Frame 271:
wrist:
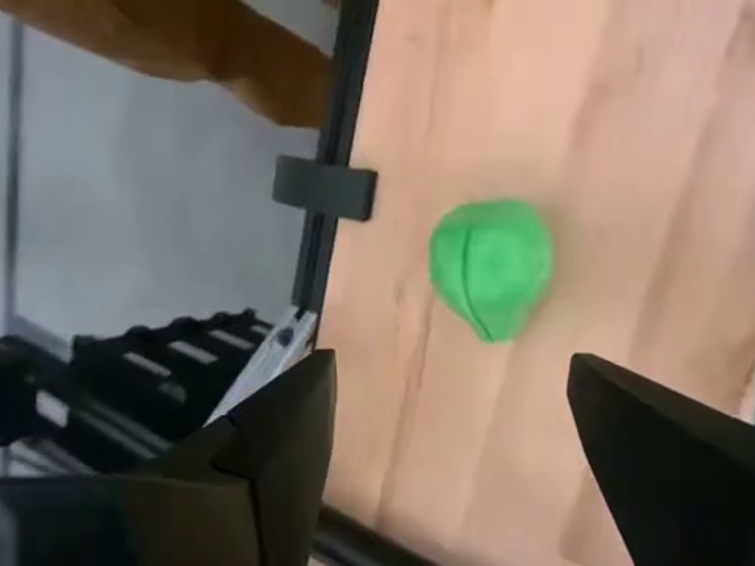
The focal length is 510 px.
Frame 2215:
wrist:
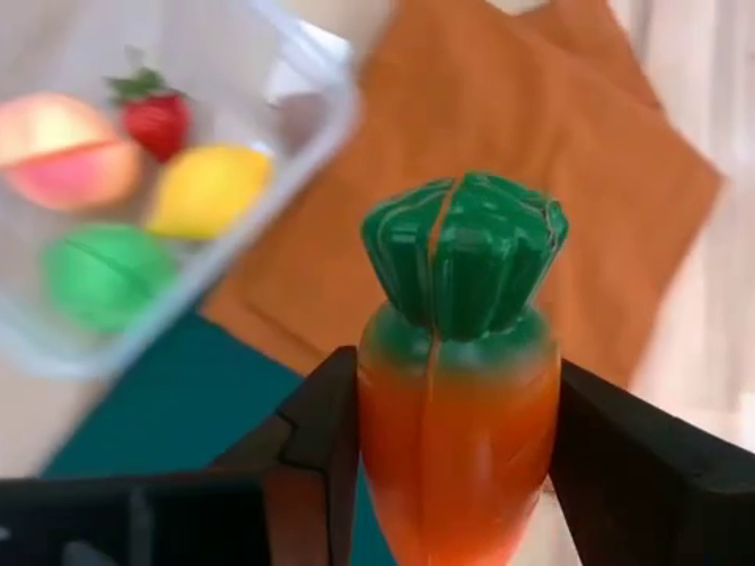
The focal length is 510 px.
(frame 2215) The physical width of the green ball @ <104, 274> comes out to 0.045 metres.
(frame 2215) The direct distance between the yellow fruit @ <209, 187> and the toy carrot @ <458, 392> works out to 0.183 metres.
